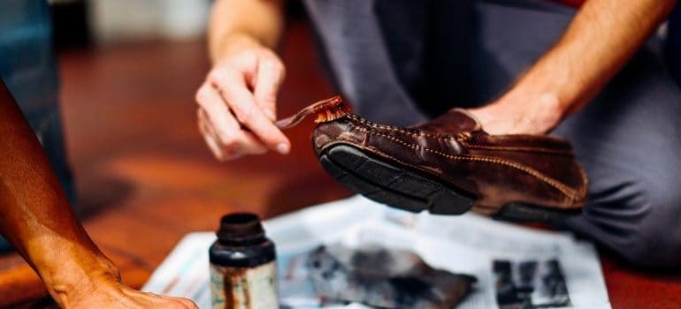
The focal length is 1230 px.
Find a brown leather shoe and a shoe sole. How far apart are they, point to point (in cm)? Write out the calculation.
Brown leather shoe: at (453, 167), depth ≈ 121.2 cm
Shoe sole: at (415, 186), depth ≈ 119.5 cm
Offset in the image plane ≈ 4.3 cm
Depth offset = 121.2 − 119.5 = 1.7 cm
Distance = √(offset in the image plane² + depth offset²) = √(4.3² + 1.7²) = 4.6 cm
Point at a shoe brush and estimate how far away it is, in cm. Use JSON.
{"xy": [319, 110], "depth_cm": 116.7}
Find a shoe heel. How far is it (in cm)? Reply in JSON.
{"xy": [533, 213], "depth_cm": 129.3}
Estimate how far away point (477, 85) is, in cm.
161.0
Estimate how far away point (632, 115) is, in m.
1.448
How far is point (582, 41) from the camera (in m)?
1.321
